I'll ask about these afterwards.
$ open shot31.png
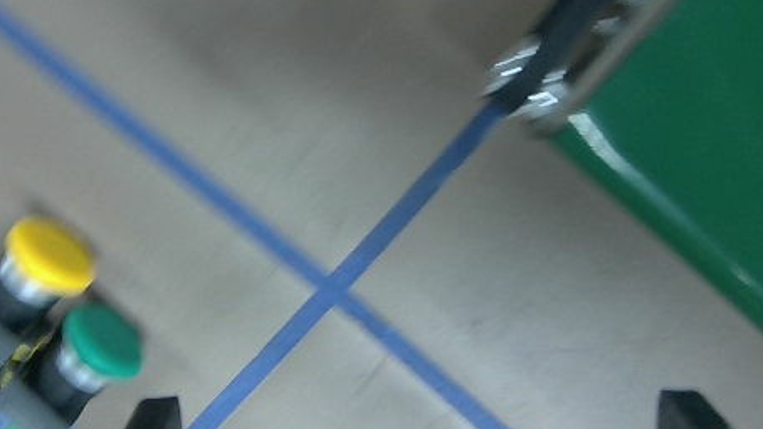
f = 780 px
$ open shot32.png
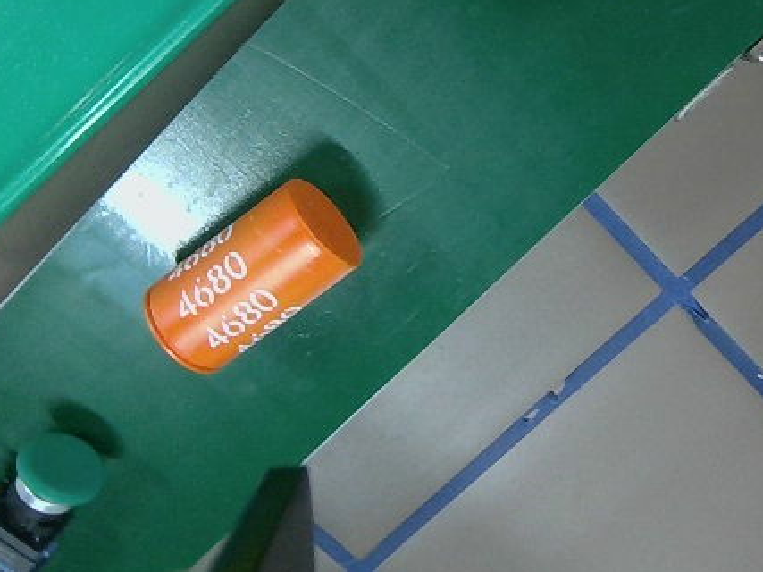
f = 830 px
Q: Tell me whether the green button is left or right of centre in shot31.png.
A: left
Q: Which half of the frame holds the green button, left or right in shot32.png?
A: left
